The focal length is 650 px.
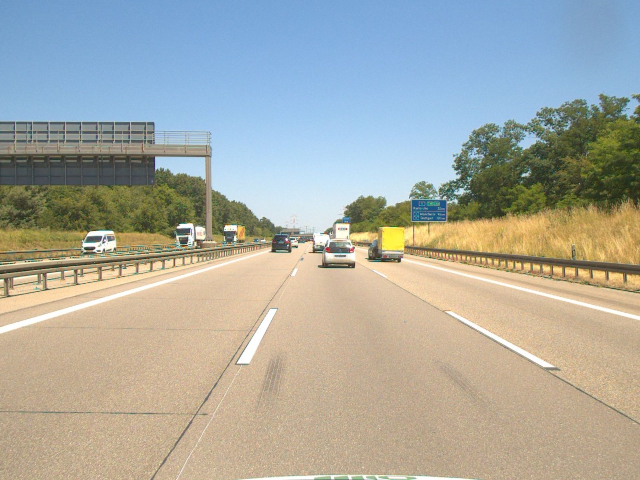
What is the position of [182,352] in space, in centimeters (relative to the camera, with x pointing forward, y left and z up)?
(819, 174, -135)

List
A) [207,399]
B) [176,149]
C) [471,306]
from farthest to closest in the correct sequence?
[176,149] > [471,306] > [207,399]

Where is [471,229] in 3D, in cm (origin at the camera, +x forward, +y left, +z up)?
(5705, -1348, 90)

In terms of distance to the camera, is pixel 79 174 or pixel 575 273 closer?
pixel 575 273

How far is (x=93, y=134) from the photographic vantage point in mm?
48703

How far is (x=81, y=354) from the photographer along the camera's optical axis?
796 centimetres

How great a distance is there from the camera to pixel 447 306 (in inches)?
565

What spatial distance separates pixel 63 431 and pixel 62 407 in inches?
29.3

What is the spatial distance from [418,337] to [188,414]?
487cm

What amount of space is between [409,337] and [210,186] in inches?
1555

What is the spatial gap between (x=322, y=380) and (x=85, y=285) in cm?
1362

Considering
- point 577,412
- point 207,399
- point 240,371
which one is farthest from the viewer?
point 240,371

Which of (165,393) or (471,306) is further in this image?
(471,306)

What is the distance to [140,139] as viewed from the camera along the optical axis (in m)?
47.5

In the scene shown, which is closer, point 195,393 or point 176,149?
point 195,393

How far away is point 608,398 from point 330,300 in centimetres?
944

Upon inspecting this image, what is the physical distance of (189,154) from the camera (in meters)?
47.6

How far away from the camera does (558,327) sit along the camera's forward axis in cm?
1111

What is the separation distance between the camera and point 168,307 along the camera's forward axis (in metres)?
13.4

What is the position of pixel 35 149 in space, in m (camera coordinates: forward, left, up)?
(47.36, 20.75, 6.31)

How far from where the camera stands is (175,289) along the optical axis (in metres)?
17.7

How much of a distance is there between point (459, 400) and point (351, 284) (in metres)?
14.5

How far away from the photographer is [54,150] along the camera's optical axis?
47.5 meters
